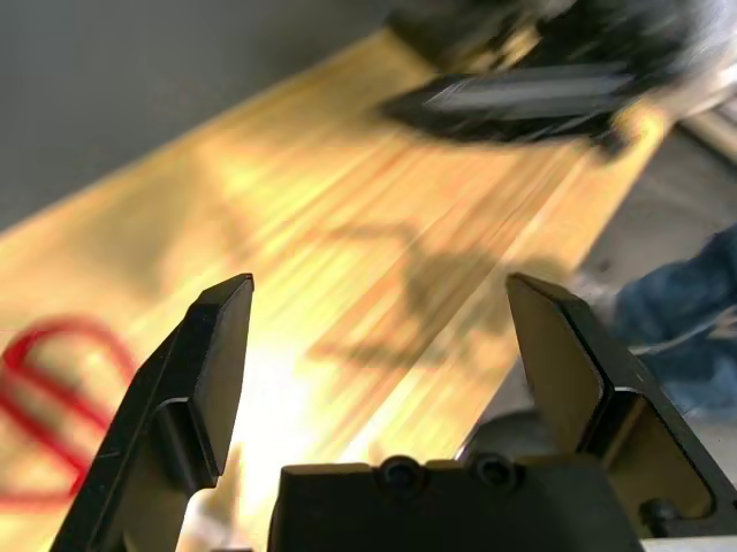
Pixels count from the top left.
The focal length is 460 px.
**Along the viewing direction, how far away is pixel (370, 473)?
a. 159 millimeters
b. 62 millimeters
c. 39 millimeters
d. 99 millimeters**
b.

**What's the camera's distance to pixel (576, 384)?
a. 91 millimeters
b. 59 millimeters**
a.

**Would you say pixel (122, 418) lies more than 40 millimeters from where the camera is?
a. No
b. Yes**
b.

